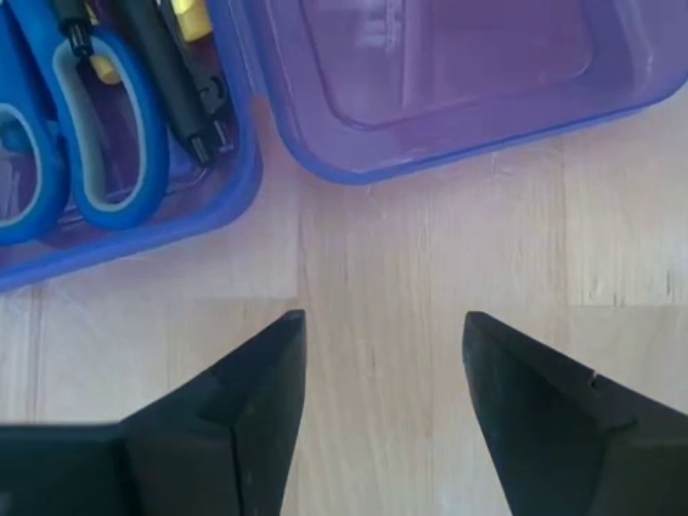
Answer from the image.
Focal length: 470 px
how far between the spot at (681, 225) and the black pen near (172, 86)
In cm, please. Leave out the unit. 17.8
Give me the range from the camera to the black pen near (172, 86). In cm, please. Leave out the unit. 14.9
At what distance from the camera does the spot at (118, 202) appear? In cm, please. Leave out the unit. 14.5
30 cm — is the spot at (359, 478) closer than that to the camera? Yes
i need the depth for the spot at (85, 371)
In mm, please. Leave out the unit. 162
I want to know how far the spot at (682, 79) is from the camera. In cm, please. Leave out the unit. 15.5
